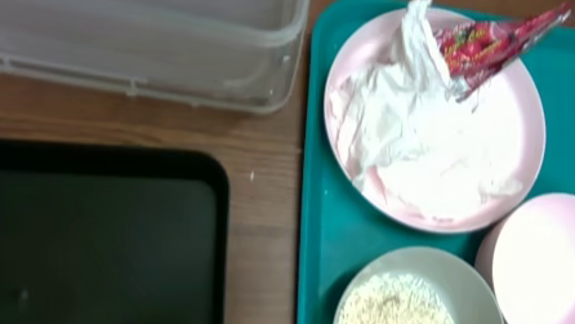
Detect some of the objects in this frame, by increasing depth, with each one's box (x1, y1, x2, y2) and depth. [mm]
1. red snack wrapper: [434, 4, 571, 99], 311 mm
2. pink plate: [324, 9, 545, 234], 350 mm

